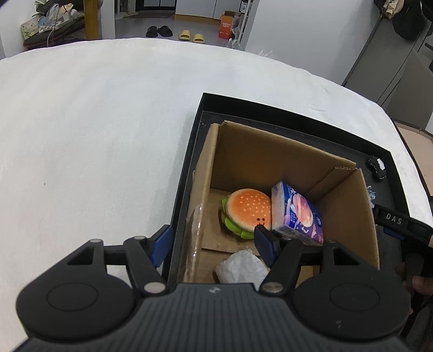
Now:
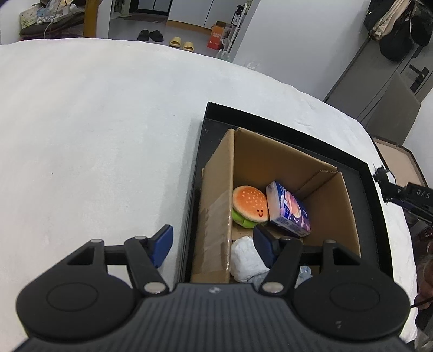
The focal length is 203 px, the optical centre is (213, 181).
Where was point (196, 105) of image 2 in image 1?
[193, 97]
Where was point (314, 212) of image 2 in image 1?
[329, 217]
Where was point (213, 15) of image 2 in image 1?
[221, 5]
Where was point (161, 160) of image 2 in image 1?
[153, 162]
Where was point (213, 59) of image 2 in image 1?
[219, 49]
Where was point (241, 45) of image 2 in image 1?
[251, 33]
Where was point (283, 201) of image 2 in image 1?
[290, 206]
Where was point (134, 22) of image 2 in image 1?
[142, 20]
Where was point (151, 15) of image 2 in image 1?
[158, 11]
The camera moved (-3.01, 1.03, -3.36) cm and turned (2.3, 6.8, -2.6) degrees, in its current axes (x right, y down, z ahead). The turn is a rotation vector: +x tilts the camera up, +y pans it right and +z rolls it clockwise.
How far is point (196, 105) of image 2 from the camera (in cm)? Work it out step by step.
Match in image 1: (193, 97)
Lens distortion: too large to triangulate
Depth by eye ≈ 35.2 cm
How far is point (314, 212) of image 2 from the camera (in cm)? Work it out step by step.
Match in image 1: (329, 217)
Lens distortion: too large to triangulate
Depth by eye ≈ 22.8 cm
